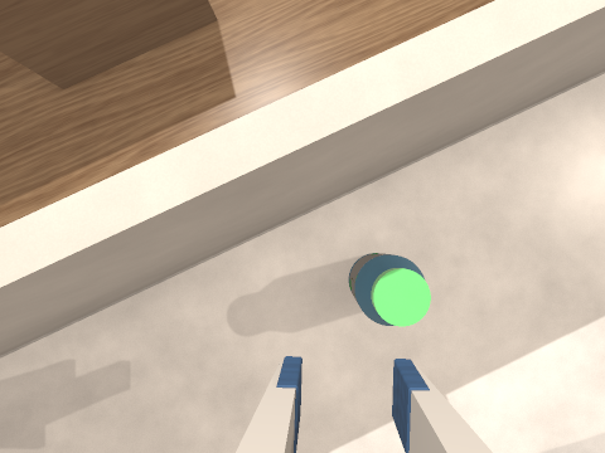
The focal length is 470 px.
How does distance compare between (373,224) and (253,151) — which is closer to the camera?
(253,151)

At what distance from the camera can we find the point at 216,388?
375 millimetres

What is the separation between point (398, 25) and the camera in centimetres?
110.7

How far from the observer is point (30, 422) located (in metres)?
0.38

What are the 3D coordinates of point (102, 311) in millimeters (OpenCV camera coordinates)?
(-156, 67, 382)

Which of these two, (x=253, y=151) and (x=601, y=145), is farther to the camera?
(x=601, y=145)

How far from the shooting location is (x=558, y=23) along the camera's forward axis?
0.567ft

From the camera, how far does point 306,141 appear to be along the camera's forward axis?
176 millimetres

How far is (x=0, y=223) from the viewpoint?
113.2 cm

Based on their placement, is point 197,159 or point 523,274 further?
point 523,274

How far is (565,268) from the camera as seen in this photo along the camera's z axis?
365 mm

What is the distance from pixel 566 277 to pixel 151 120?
99.1cm

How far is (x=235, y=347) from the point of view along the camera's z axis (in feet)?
1.23

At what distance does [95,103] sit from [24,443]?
3.020ft

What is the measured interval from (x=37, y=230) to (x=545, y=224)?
1.143 feet

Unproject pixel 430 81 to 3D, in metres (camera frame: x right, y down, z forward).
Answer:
(0.048, -0.055, 0.174)

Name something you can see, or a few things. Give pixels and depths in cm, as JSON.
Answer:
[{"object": "bottle", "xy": [391, 290], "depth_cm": 24.2}]

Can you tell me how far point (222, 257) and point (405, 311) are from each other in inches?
7.16
